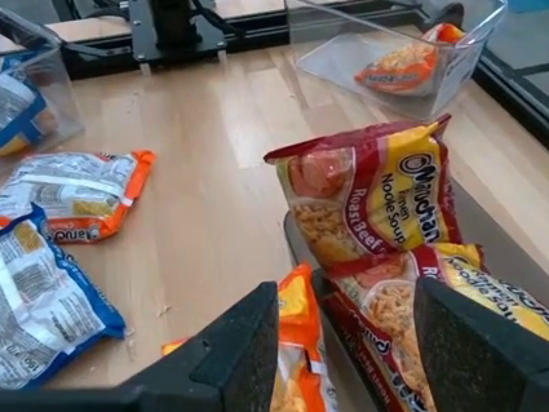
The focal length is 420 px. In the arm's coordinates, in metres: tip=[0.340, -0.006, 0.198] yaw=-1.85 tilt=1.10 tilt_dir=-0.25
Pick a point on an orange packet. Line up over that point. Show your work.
Orange packet: at (301, 355)
Going straight down, the gripper lands: below the image
Error right in the image ≈ -0.020 m
Error up in the image ≈ 0.055 m
Image right, in the arm's axes = (cos(yaw), sin(yaw)) = (cos(-1.85), sin(-1.85)) = (-0.276, -0.961)
Image up, in the arm's axes = (-sin(yaw), cos(yaw)) = (0.961, -0.276)
Move = error right * image right + error up * image up = -0.020 * (-0.276, -0.961) + 0.055 * (0.961, -0.276) = (0.058, 0.004) m
Goal = tip + move = (0.340, -0.006) + (0.058, 0.004) = (0.398, -0.002) m
Distance to move = sqrt(0.058^2 + 0.004^2) = 0.058 m
Lined up already (within 0.02 m)? 0.058 >= 0.02, so no
